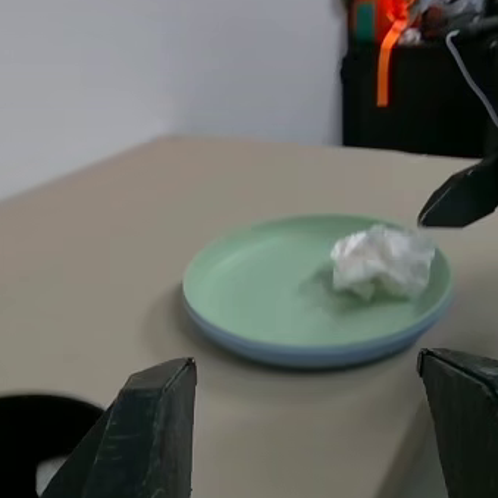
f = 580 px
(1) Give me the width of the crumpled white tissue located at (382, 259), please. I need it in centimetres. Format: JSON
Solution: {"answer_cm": 4.6}
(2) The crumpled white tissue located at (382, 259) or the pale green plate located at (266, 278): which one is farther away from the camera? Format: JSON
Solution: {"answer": "pale green plate"}
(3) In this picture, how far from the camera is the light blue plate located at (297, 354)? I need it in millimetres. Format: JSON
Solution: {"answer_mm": 351}
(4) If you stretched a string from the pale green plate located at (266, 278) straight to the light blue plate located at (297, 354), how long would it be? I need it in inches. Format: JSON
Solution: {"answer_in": 5.1}
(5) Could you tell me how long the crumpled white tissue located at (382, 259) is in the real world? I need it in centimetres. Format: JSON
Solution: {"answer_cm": 6.5}
